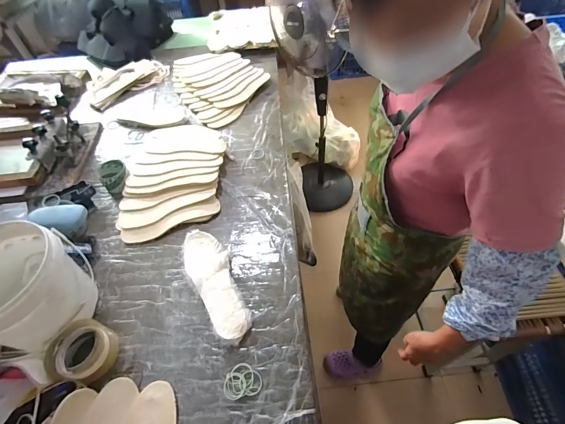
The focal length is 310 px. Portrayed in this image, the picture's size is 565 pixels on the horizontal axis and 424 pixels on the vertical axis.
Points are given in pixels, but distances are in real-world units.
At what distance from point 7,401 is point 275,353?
0.470 m

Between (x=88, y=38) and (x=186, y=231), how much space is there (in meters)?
1.130

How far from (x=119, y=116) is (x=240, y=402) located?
1.060 meters

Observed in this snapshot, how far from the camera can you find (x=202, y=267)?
0.701 metres

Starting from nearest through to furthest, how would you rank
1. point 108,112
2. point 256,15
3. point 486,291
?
point 486,291
point 108,112
point 256,15

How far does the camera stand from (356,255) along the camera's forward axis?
842 mm

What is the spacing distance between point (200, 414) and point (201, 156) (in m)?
0.647

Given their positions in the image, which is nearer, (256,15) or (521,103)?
(521,103)

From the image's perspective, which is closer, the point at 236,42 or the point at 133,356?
the point at 133,356

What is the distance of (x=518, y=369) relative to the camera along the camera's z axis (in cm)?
109.0

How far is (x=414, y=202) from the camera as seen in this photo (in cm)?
52.8

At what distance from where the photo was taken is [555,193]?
1.226 ft

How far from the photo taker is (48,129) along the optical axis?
95.0cm

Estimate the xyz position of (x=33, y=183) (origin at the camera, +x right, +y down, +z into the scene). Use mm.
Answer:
(-729, -84, 898)

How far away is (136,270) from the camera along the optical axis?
2.423ft

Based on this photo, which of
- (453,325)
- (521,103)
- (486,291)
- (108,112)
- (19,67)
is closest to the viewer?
(521,103)

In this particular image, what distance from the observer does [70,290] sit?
60.0 cm

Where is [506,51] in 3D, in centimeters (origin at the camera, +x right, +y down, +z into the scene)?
(24.3, -17.4, 33.3)

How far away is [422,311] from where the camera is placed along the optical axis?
4.012 ft

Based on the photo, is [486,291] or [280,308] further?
[280,308]

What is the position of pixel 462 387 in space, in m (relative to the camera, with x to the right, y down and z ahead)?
(0.700, 0.682, 1.193)

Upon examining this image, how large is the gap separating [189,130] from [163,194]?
0.932 feet

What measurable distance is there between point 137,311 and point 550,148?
75.6 centimetres
